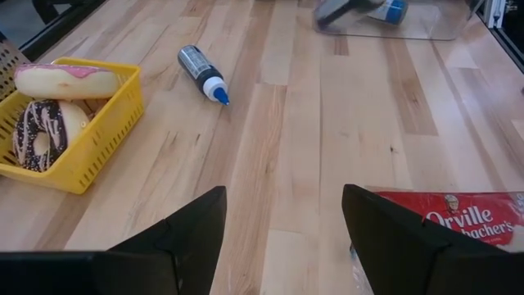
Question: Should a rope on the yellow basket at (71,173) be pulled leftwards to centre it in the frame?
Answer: No.

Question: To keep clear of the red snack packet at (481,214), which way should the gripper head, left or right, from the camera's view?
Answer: Left.

